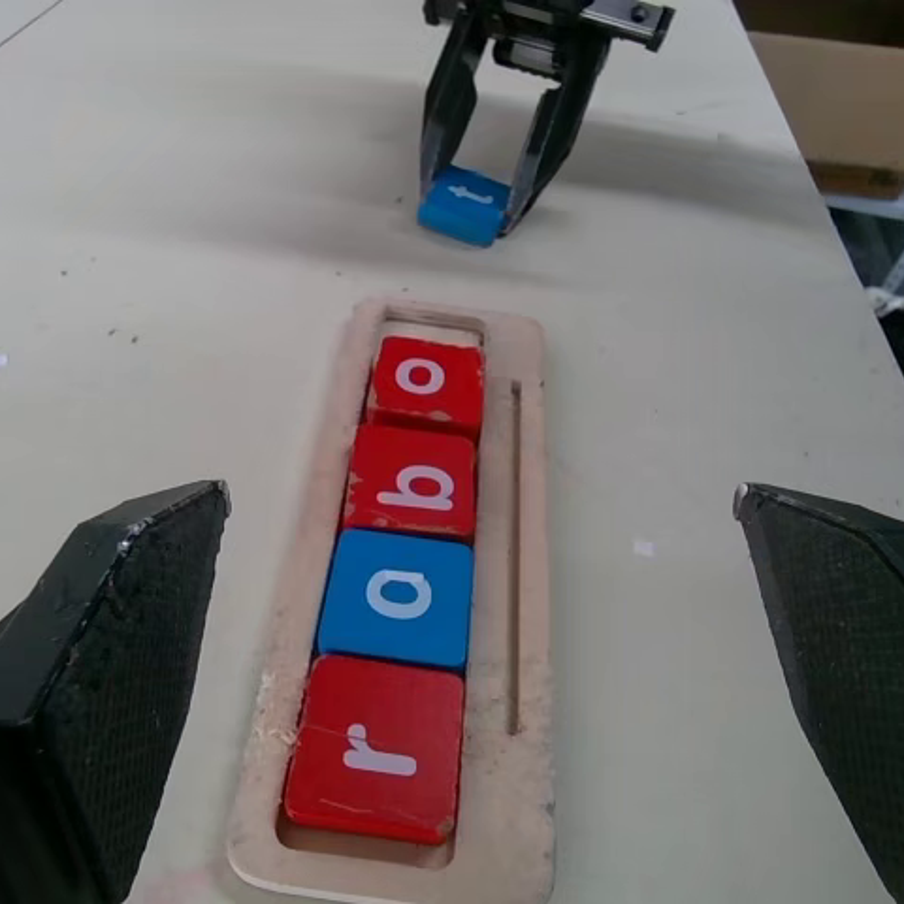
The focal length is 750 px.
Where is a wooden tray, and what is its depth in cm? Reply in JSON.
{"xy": [498, 857], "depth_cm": 13.4}
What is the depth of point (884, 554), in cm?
7.2
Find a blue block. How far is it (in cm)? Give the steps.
Pixel: (398, 597)
Opposite edges: (327, 589), (469, 607)
Span in pixels = √((469 − 327)² + (607 − 589)²) = 143 px
True span ≈ 3.1 cm
Depth = focal length × true span ÷ span in pixels = 750 × 3.1 ÷ 143 = 16.3 cm
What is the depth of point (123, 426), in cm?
19.1
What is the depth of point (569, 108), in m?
0.263
